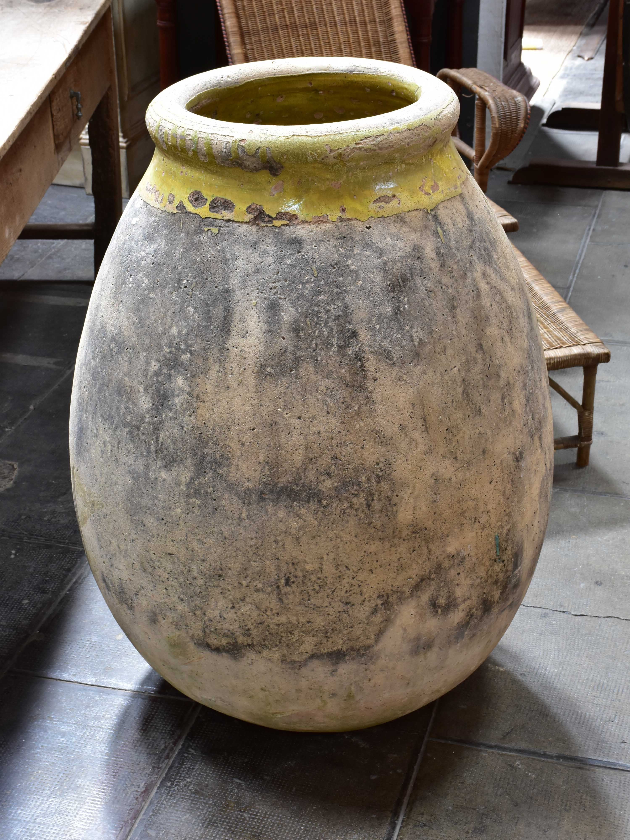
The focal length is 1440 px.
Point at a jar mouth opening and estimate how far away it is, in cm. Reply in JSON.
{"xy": [305, 99], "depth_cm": 195.0}
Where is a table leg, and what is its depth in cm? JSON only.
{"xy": [106, 168], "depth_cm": 304.6}
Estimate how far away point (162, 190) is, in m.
1.73
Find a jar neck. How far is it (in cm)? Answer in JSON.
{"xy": [302, 152], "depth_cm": 165.0}
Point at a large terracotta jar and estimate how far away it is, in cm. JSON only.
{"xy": [313, 402], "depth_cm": 166.8}
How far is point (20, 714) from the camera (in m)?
2.05
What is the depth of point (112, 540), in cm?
180.7
